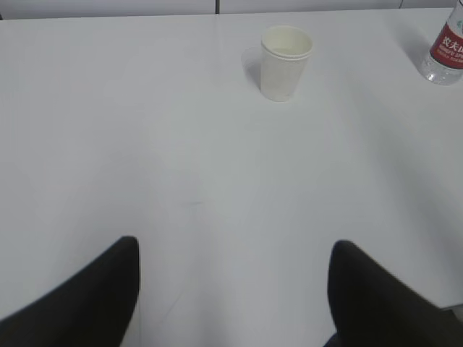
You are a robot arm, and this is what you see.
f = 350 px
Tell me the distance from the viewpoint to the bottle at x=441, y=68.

Around 53.4 cm

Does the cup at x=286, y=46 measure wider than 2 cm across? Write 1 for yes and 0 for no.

1

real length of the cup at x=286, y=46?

Around 9.8 cm

